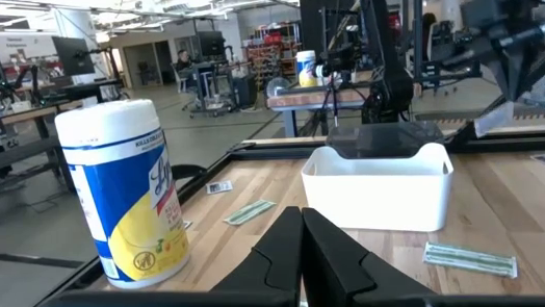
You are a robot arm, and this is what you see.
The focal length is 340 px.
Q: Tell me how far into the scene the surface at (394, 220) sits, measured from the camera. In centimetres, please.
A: Depth: 42.5 centimetres.
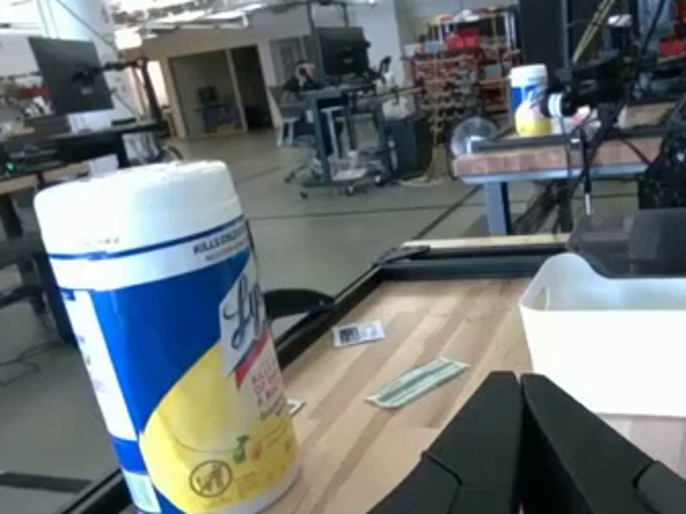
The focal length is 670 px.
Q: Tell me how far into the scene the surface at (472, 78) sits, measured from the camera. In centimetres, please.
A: Depth: 485.1 centimetres.
